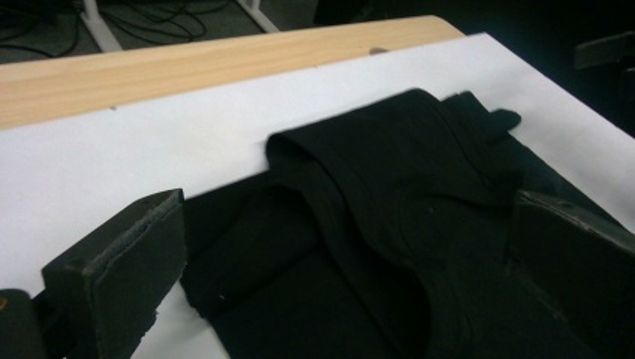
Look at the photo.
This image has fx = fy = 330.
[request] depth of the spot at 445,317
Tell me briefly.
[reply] Depth: 211 mm.
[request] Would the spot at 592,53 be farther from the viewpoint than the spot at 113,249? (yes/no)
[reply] yes
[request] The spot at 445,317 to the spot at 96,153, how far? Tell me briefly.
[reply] The distance is about 255 mm.
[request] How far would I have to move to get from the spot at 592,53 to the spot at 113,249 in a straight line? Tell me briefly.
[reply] They're about 450 mm apart.
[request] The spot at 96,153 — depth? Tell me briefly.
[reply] 215 mm from the camera.
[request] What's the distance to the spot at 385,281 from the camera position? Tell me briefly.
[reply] About 214 mm from the camera.
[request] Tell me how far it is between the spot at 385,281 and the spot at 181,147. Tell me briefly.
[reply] About 172 mm.
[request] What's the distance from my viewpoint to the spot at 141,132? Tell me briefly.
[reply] 235 mm, roughly.
